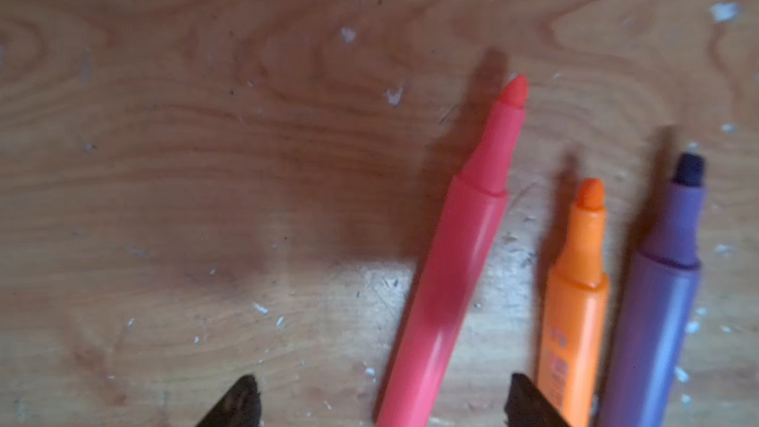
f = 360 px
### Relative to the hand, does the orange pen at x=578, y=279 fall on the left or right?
The side of the gripper that the orange pen at x=578, y=279 is on is the right.

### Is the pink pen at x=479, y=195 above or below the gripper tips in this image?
The pink pen at x=479, y=195 appears above the gripper tips in the image.

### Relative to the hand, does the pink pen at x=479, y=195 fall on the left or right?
The side of the gripper that the pink pen at x=479, y=195 is on is the right.

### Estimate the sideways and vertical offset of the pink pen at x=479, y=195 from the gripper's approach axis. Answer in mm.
To center the pink pen at x=479, y=195 on the tool axis, the gripper moves 25 millimeters to the right and 47 millimeters up.

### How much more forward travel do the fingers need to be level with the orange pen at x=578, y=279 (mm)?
Projected onto the approach axis, the distance from the fingertips to the orange pen at x=578, y=279 comes to 13 millimeters.

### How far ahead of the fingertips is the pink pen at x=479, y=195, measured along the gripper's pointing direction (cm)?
The along-axis distance from the fingertips to the pink pen at x=479, y=195 works out to 1.5 centimeters.

